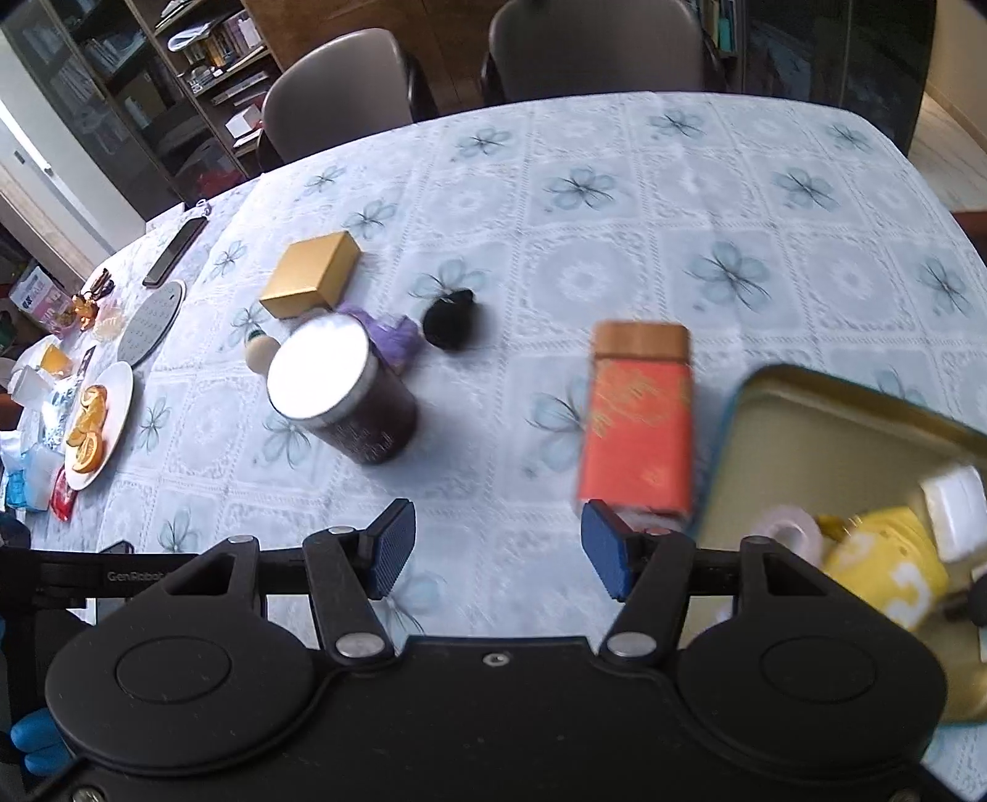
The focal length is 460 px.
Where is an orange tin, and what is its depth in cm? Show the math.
Pixel: (639, 426)
Edge pixels: (586, 413), (693, 423)
Apparent size = √((693 - 586)² + (423 - 413)²) = 107 px
Actual size ≈ 5.9 cm
Depth = focal length × actual size / apparent size = 460 × 5.9 / 107 = 25.4 cm
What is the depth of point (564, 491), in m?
0.30
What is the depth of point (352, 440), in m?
0.30
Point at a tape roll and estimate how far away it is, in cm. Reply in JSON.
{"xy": [787, 531], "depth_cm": 22.2}
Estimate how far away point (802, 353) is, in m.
0.29
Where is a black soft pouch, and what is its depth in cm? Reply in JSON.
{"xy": [449, 319], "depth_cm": 34.9}
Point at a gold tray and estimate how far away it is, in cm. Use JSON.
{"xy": [821, 432], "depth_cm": 25.8}
